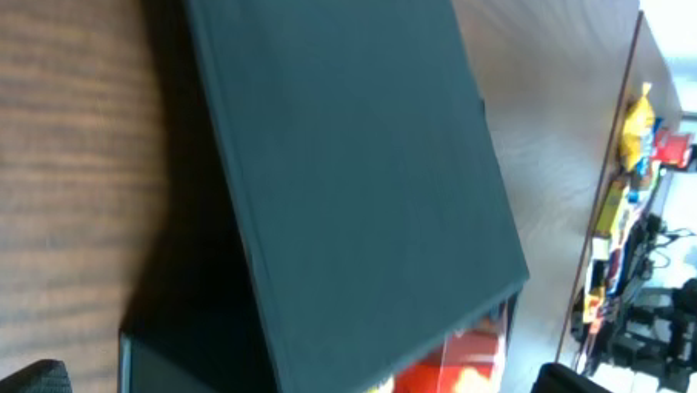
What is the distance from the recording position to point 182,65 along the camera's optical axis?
0.169m

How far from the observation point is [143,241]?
0.170 m

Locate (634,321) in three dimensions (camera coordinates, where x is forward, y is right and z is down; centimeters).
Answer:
(162.2, 87.7, 38.7)

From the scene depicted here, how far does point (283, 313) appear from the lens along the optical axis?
12.9cm

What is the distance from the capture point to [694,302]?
5.390 ft

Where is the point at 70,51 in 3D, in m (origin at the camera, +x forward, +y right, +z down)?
(0.136, -0.080, -0.042)

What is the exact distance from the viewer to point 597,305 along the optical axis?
1129mm

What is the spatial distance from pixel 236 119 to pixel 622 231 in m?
1.132

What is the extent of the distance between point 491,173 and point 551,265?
1.748 ft

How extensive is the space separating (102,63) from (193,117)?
3.9 cm

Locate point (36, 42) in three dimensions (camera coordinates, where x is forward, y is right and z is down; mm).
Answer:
(128, -85, -42)

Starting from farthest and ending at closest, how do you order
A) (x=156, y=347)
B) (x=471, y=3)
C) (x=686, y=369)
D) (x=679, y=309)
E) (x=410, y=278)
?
1. (x=679, y=309)
2. (x=686, y=369)
3. (x=471, y=3)
4. (x=410, y=278)
5. (x=156, y=347)

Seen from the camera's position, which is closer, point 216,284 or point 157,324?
point 157,324

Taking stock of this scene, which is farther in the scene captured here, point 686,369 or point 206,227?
point 686,369

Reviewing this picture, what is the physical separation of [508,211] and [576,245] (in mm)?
670

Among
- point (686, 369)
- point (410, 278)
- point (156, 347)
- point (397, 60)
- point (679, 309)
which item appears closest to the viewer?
point (156, 347)

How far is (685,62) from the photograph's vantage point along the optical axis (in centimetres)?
136.9

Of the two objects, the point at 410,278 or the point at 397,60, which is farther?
the point at 397,60

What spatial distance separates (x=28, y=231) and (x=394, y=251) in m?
0.118

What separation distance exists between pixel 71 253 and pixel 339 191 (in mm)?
87

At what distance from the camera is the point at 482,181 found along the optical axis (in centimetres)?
26.5

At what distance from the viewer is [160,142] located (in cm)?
16.8

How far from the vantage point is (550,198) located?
65.3cm
